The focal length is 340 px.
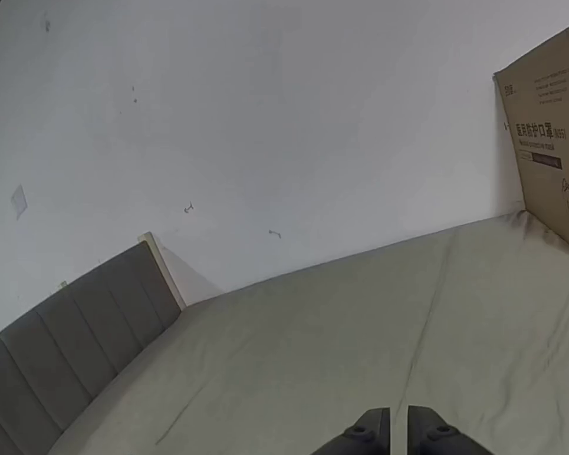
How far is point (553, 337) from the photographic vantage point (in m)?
0.370

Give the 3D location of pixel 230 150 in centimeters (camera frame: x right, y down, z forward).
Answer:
(-21.9, -29.5, 129.7)

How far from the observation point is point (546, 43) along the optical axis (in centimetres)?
48.4

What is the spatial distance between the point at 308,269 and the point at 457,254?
593mm

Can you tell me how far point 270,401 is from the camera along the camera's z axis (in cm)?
56.0

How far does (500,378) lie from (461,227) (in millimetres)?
763

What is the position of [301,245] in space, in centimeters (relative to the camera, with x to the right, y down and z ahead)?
(6.3, 6.9, 129.8)

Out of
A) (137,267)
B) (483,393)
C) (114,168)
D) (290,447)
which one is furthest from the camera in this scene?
(114,168)

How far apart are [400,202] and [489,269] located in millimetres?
504

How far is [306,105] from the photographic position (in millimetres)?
1159

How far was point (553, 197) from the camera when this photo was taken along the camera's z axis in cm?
67.3

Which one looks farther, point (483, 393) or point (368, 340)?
point (368, 340)

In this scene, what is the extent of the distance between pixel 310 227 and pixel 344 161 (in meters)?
0.278

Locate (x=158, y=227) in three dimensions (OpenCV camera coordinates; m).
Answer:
(-0.581, -0.014, 1.509)

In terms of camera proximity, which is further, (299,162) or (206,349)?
(299,162)

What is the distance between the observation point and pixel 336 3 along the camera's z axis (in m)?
1.031

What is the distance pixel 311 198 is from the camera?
123.9cm

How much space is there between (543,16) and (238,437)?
4.859 ft

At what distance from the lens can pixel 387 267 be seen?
0.942m

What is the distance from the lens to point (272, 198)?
50.80 inches

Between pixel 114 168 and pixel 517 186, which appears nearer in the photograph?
pixel 517 186

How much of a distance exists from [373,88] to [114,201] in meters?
1.269

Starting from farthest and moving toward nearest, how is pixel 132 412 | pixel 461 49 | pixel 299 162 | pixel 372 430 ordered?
pixel 299 162, pixel 461 49, pixel 132 412, pixel 372 430
